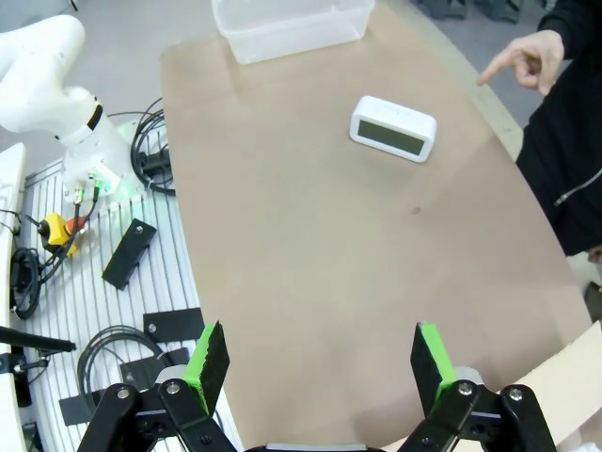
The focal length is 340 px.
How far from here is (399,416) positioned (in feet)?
1.321

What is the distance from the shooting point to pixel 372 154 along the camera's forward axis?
55.7 cm

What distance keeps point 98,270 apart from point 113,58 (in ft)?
7.056

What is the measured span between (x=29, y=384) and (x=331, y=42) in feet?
3.388

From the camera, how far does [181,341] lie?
58.0 centimetres

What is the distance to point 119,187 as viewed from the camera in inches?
27.89

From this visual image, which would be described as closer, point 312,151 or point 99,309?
point 312,151

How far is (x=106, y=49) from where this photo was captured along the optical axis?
82.03 inches

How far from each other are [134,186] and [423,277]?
0.631m

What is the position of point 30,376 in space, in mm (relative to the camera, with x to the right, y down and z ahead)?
(-618, 325, 552)

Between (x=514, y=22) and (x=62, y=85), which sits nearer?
(x=62, y=85)

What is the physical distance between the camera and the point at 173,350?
0.578 m

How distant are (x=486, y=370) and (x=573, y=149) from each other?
17.40 inches

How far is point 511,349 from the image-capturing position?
0.424m

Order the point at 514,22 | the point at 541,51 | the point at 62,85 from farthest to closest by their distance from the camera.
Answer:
1. the point at 514,22
2. the point at 62,85
3. the point at 541,51

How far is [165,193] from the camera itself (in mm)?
706

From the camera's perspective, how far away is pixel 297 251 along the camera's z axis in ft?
1.635

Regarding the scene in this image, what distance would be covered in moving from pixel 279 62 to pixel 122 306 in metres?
0.601

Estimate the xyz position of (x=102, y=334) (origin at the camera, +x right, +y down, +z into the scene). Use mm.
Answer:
(-406, 206, 597)

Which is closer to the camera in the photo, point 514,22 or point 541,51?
point 541,51

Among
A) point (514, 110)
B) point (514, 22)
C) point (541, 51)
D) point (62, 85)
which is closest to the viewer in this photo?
point (541, 51)

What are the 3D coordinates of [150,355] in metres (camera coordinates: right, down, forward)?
(-0.286, 0.231, 0.579)

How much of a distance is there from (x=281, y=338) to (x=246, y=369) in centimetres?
6.5
